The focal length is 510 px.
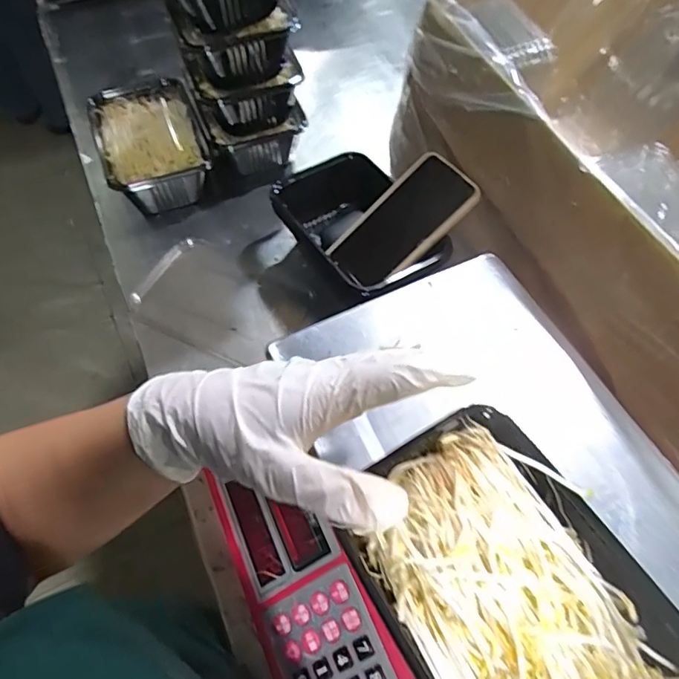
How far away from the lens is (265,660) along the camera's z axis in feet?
1.24

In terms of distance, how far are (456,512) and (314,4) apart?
868 mm

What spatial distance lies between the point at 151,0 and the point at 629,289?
947 millimetres

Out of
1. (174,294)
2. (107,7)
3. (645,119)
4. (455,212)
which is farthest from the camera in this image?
(107,7)

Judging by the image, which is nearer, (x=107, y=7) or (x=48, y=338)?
(x=107, y=7)

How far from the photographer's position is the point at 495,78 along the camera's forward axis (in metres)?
0.44

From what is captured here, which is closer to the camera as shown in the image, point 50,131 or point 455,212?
point 455,212

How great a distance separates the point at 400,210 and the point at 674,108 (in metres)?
0.44

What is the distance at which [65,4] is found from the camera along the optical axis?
0.89 metres

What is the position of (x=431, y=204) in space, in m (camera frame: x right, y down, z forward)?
(0.090, -0.133, 0.503)

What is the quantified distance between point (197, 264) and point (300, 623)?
390mm

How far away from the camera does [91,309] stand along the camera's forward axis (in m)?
1.56

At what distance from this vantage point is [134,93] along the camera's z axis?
25.31 inches

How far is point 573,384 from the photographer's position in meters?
0.40

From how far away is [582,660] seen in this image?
0.789 feet

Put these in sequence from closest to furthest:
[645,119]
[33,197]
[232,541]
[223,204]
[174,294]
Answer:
[232,541]
[174,294]
[223,204]
[645,119]
[33,197]

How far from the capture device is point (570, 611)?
0.25m

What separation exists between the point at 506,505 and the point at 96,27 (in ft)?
3.55

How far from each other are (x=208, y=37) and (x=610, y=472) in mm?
523

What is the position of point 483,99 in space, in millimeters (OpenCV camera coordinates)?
(127, -212, 451)

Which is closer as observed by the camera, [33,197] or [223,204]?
[223,204]

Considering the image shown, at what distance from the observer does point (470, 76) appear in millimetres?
459

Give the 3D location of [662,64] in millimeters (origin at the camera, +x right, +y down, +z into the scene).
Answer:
(414, -353, 655)
